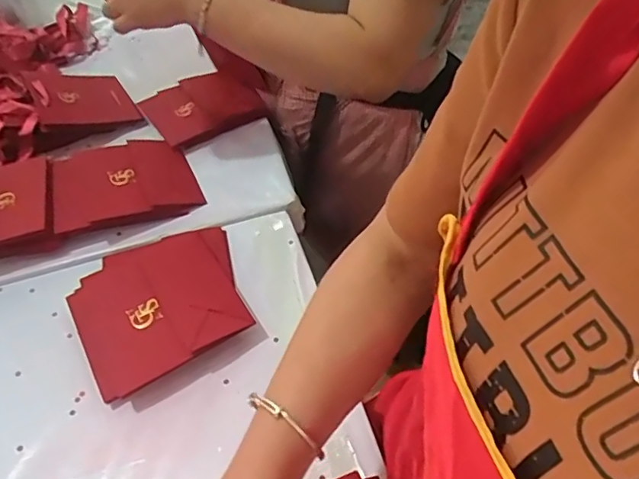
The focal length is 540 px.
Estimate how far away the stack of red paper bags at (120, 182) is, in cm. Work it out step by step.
Opposite edges: (52, 200), (195, 177)
Physical size ≈ 18.0 cm
Size in the image = √((195 - 52)² + (200 - 177)²) = 145 px
Depth = focal length · physical size / size in the image = 540 · 18.0 / 145 = 67.0 cm
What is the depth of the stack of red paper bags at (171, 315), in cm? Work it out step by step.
Opposite edges: (78, 335), (234, 278)
Physical size ≈ 17.2 cm
Size in the image = √((234 - 78)² + (335 - 278)²) = 166 px
Depth = focal length · physical size / size in the image = 540 · 17.2 / 166 = 56.0 cm
